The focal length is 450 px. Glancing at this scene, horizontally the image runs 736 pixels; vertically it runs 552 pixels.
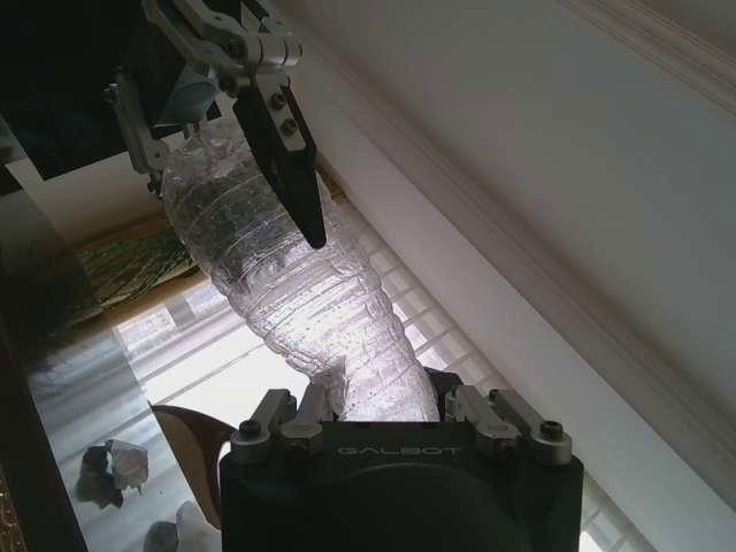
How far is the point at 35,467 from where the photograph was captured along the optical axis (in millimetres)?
299

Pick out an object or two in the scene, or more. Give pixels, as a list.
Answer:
- bottle (288, 277)
